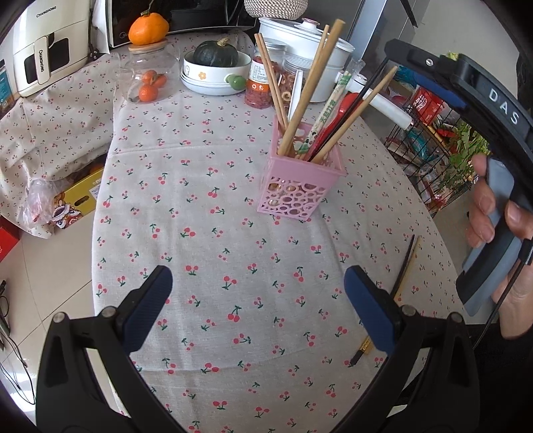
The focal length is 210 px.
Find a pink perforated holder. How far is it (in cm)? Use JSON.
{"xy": [300, 187], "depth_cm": 21.7}
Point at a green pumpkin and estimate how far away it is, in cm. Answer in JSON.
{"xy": [215, 54], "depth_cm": 31.9}
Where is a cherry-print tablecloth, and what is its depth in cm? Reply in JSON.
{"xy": [207, 233], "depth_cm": 23.3}
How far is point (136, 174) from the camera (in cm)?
25.1
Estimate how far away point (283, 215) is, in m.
0.263
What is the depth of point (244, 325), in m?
0.185
